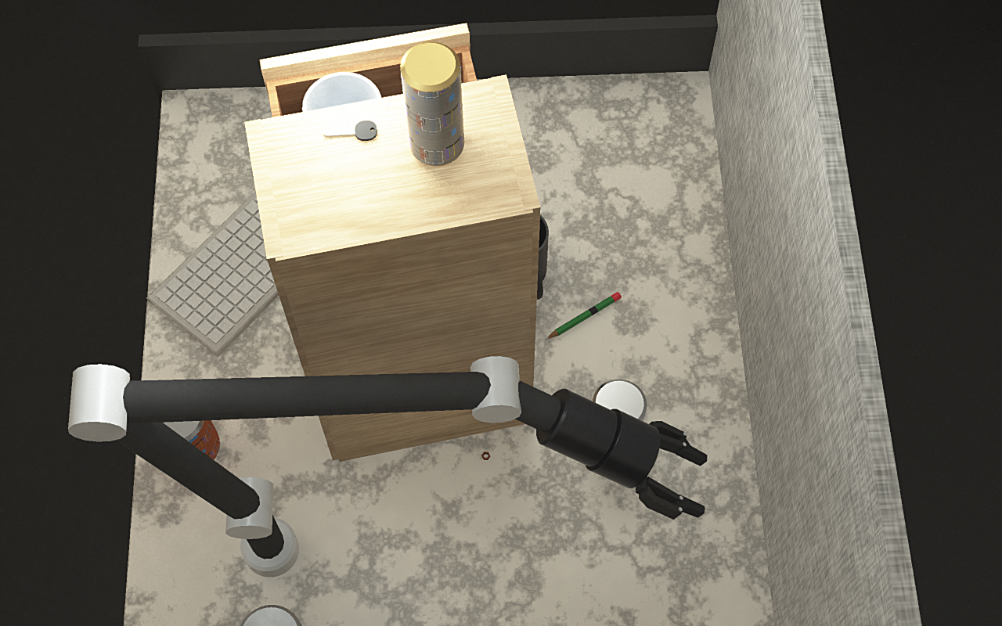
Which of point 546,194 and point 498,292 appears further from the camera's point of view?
point 546,194

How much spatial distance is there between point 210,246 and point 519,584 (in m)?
0.62

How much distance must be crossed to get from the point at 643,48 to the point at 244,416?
0.91 m

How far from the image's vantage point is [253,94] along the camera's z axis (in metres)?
2.09

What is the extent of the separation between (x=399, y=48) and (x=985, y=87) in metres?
1.81

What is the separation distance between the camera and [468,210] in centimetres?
137.0

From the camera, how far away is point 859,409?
1.32 m

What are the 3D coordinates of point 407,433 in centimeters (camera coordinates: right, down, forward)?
(-11.7, 15.1, 181.5)

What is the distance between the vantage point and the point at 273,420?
187.6 centimetres

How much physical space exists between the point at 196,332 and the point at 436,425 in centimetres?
35.7

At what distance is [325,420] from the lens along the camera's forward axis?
172.9 centimetres

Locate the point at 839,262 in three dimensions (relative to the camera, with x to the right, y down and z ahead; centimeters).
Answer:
(32.0, -4.8, 137.4)

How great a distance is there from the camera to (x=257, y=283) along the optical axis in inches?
76.51

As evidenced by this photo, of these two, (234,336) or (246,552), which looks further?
(234,336)

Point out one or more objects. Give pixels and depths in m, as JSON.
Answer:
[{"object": "can", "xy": [433, 102], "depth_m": 1.289}]

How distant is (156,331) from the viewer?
76.03 inches

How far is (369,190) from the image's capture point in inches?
54.34

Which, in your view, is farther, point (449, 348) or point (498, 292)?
point (449, 348)
